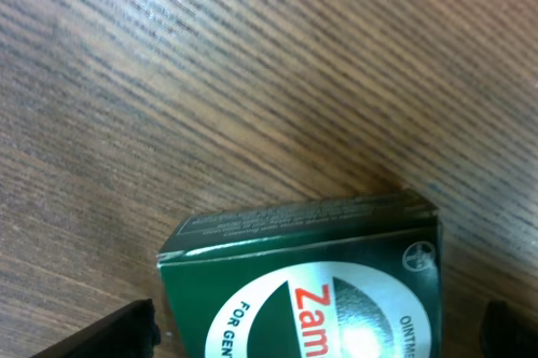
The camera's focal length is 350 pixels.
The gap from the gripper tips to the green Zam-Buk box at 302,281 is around 2.3 centimetres.
